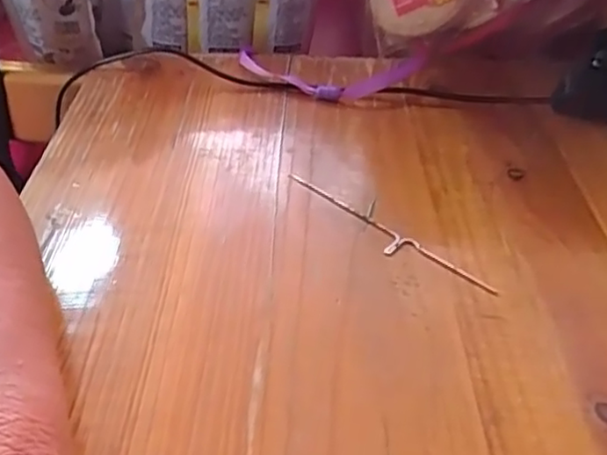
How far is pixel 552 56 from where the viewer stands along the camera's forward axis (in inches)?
19.24

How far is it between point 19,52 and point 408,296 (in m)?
0.430

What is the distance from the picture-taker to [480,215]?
344 millimetres

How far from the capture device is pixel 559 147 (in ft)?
1.246

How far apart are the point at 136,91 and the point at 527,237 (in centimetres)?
26.8

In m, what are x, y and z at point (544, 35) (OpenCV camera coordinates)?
(0.176, -0.141, 0.488)

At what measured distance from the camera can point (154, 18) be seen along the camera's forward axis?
525 mm

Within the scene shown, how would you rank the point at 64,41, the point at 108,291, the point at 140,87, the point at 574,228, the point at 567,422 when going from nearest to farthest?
the point at 567,422 → the point at 108,291 → the point at 574,228 → the point at 140,87 → the point at 64,41

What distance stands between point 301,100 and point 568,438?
25.4 cm

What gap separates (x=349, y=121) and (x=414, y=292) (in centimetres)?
14.9

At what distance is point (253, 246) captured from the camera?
31.3 centimetres

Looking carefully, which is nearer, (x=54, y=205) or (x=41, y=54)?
(x=54, y=205)

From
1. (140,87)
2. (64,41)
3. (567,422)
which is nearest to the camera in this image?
(567,422)

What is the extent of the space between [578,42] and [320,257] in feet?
0.947

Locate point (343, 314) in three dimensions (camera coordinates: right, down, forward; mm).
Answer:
(16, 37, 281)

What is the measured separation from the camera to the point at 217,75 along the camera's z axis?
0.435 metres

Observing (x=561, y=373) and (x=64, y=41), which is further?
(x=64, y=41)

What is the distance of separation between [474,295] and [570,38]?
10.78 inches

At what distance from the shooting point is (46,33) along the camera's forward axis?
525mm

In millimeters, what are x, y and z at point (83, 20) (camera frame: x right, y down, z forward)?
(-184, -173, 518)

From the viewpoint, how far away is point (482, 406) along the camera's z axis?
25.3cm

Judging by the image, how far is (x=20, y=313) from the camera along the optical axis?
212 millimetres

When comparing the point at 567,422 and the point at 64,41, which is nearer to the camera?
the point at 567,422
